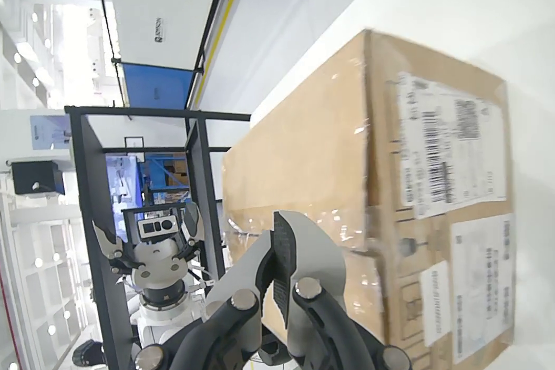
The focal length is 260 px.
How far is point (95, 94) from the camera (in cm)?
401.4
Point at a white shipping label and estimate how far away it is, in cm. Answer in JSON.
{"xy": [453, 151], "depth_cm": 17.3}
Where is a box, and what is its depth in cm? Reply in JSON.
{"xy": [390, 145], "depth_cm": 14.5}
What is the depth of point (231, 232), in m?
0.384
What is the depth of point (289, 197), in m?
0.214
